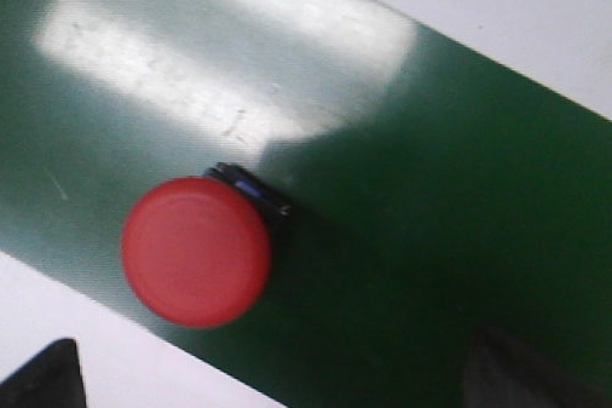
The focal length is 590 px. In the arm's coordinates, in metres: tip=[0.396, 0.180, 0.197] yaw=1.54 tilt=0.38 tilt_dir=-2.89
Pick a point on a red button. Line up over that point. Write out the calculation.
Red button: pixel (196, 245)
Going straight down, the gripper lands at: (307, 302)
Offset right in the image ~ -0.024 m
Offset up in the image ~ 0.025 m
Image right, in the arm's axes = (cos(yaw), sin(yaw)) = (cos(1.54), sin(1.54)) = (0.031, 1.000)
Image up, in the arm's axes = (-sin(yaw), cos(yaw)) = (-1.000, 0.031)
Move = offset right * image right + offset up * image up = -0.024 * (0.031, 1.000) + 0.025 * (-1.000, 0.031) = (-0.026, -0.023) m
Target = tip + move = (0.396, 0.180) + (-0.026, -0.023) = (0.370, 0.157) m
Distance to move = sqrt((-0.026)**2 + (-0.023)**2) = 0.035 m
Lined up before moving (within 0.02 m)? 0.035 >= 0.02, so no
